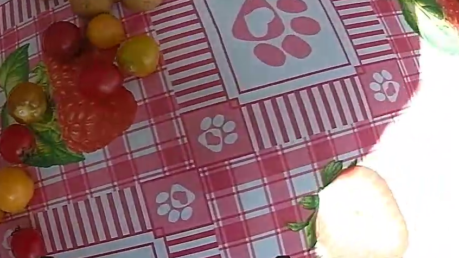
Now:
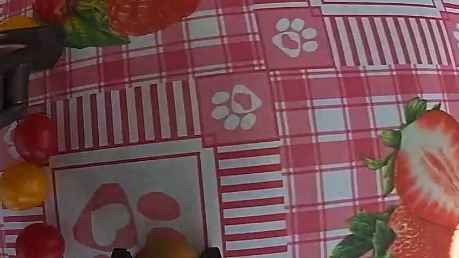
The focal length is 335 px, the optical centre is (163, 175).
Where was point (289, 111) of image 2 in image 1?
[219, 198]
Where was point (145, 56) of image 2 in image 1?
[98, 169]
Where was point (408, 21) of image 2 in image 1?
[322, 88]
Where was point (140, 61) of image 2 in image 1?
[95, 174]
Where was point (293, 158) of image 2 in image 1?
[226, 235]
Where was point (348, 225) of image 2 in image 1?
out of view
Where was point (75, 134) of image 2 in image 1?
[57, 238]
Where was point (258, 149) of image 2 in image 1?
[197, 233]
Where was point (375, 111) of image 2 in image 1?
[294, 182]
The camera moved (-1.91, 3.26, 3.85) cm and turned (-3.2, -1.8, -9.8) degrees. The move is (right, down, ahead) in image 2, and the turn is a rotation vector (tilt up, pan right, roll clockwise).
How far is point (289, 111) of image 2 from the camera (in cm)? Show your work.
Match in image 1: (219, 198)
Lens distortion: too large to triangulate
Depth by eye ≈ 12.3 cm
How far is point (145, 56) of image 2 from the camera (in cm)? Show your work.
Match in image 1: (98, 169)
Lens distortion: too large to triangulate
Depth by eye ≈ 13.6 cm
